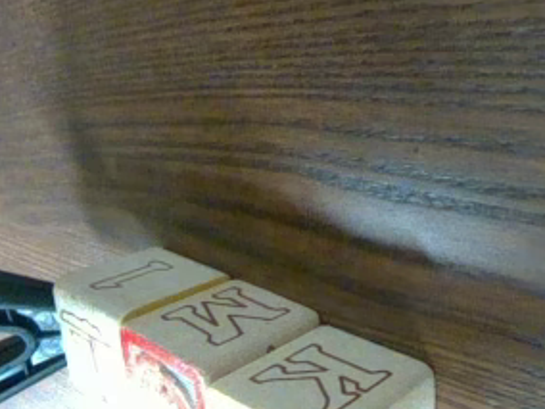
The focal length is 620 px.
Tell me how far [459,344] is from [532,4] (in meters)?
0.058

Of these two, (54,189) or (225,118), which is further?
(54,189)

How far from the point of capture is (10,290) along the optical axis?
0.538 feet

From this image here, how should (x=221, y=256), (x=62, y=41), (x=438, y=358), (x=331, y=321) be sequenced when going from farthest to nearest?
(x=62, y=41) > (x=221, y=256) > (x=331, y=321) > (x=438, y=358)

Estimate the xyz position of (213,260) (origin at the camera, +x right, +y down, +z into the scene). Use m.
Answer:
(-0.014, 0.014, 0.161)

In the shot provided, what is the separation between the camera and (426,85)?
10.1 cm

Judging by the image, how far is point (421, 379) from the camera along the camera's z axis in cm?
11.0

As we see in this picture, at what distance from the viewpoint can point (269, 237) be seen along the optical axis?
141mm

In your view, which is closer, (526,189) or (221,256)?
(526,189)

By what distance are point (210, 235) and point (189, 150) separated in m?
0.021

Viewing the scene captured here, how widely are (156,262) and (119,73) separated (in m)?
0.050

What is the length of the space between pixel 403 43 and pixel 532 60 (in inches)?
0.92

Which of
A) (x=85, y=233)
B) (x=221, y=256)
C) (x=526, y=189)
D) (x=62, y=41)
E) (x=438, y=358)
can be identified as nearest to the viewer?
(x=526, y=189)

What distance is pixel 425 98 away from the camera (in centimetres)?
10.1

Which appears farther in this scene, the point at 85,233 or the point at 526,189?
the point at 85,233

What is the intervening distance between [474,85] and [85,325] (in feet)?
0.333

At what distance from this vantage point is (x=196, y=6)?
142mm

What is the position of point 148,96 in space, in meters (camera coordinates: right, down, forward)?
(-0.030, -0.026, 0.165)

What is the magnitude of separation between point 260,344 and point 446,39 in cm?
6.7

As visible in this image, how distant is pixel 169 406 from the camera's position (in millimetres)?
127

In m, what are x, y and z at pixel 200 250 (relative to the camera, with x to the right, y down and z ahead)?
(-0.017, 0.012, 0.165)

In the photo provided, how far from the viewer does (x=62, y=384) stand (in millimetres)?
268

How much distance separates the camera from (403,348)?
0.118m
